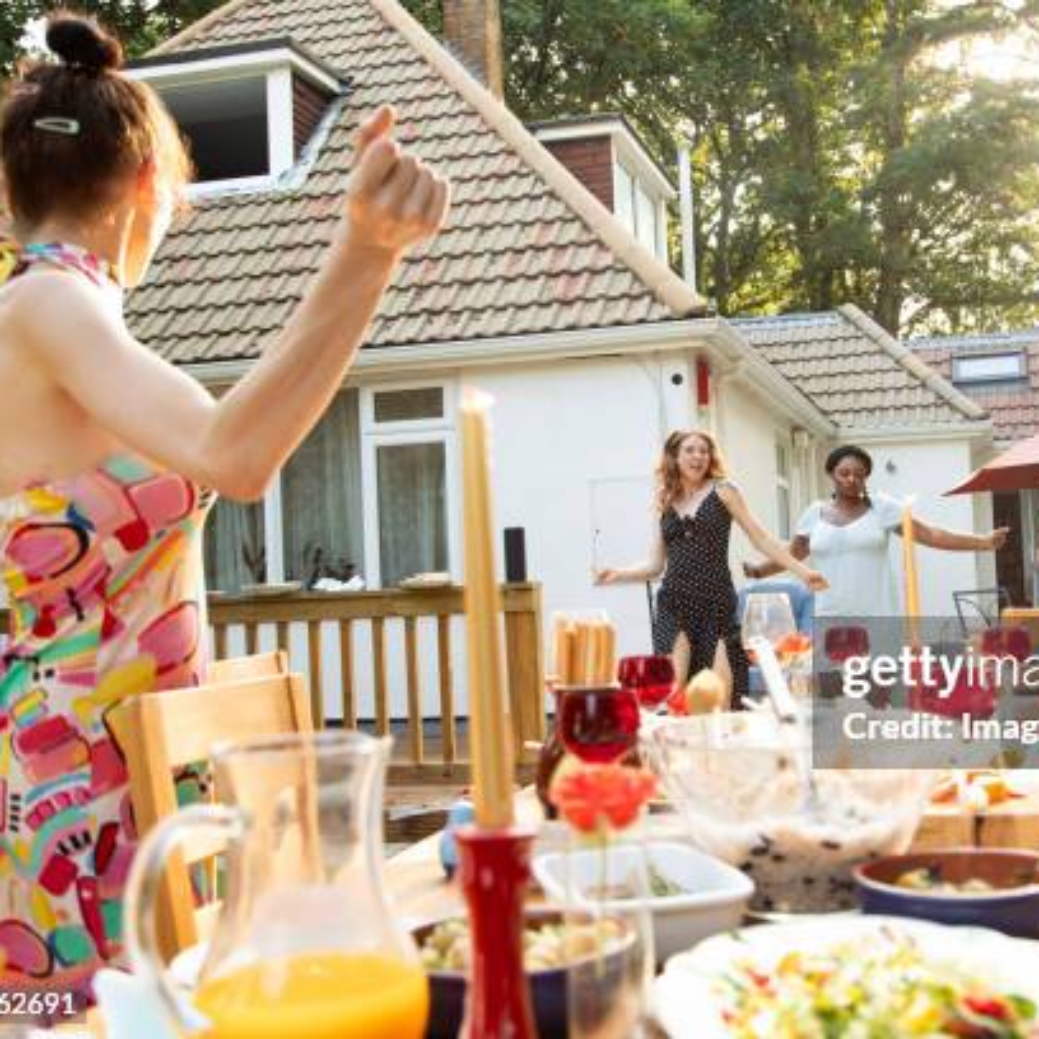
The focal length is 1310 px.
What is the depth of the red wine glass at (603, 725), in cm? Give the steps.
Edge pixels: (556, 725), (640, 725)
Real span ≈ 10.4 cm
Apparent span = 640 - 556 = 84 px
Depth = focal length · real span / apparent span = 1310 · 10.4 / 84 = 162.2 cm
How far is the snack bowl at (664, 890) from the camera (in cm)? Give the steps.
Edge pixels: (532, 863), (754, 892)
Real span ≈ 20.8 cm
Apparent span = √((754 - 532)² + (892 - 863)²) = 224 px
Depth = focal length · real span / apparent span = 1310 · 20.8 / 224 = 121.6 cm
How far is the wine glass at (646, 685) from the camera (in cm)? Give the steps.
Edge pixels: (618, 679), (675, 679)
Real span ≈ 9.8 cm
Apparent span = 675 - 618 = 57 px
Depth = focal length · real span / apparent span = 1310 · 9.8 / 57 = 225.2 cm
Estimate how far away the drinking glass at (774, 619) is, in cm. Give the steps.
Edge pixels: (778, 592), (778, 651)
Real span ≈ 14.5 cm
Apparent span = 651 - 592 = 59 px
Depth = focal length · real span / apparent span = 1310 · 14.5 / 59 = 321.9 cm
